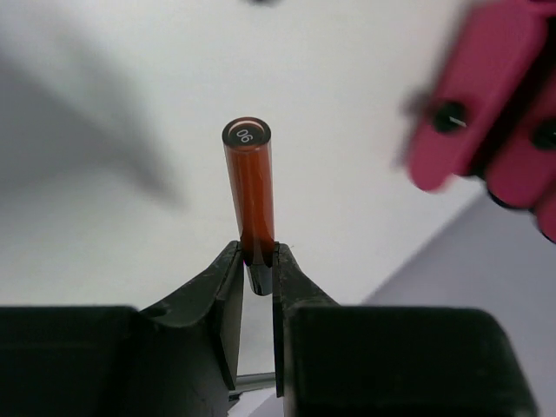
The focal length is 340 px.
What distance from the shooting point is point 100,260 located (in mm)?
218

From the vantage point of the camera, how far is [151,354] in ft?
0.144

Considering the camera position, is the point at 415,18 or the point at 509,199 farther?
the point at 509,199

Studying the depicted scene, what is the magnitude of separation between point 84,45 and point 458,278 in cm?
78.0

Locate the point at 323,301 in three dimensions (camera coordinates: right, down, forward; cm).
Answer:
(1.3, 2.2, 8.2)

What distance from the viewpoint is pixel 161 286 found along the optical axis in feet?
0.898

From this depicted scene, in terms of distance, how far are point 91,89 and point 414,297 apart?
751 mm

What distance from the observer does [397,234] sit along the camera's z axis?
1.836 feet

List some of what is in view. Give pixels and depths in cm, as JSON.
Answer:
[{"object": "white table", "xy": [130, 69], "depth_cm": 15.3}, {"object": "red lip-gloss tube", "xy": [250, 187], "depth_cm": 10.3}]

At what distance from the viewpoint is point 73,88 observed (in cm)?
14.5

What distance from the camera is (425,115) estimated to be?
13.17 inches

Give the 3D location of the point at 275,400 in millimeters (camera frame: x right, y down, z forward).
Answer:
(10, 439, 789)

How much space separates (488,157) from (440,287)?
0.459 m

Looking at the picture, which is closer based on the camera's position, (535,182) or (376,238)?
(535,182)

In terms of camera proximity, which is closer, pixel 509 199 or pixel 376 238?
pixel 509 199

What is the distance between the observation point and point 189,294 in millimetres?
87

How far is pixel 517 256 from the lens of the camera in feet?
2.264

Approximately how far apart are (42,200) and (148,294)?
0.410ft
